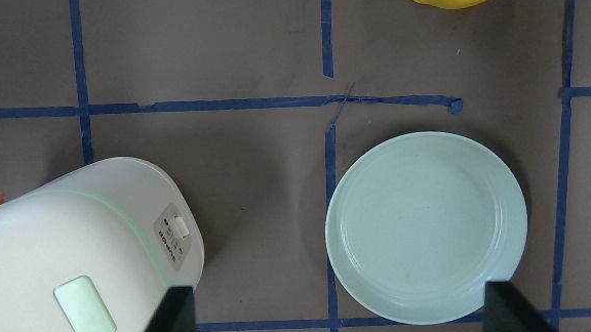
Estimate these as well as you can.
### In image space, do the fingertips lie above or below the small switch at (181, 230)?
The fingertips appear below the small switch at (181, 230) in the photo.

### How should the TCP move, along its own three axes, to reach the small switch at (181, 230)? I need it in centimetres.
In the gripper frame, the offset from the fingertips to the small switch at (181, 230) is 11.4 cm to the left, 6.1 cm down and 23.9 cm forward.

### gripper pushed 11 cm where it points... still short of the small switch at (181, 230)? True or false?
True.

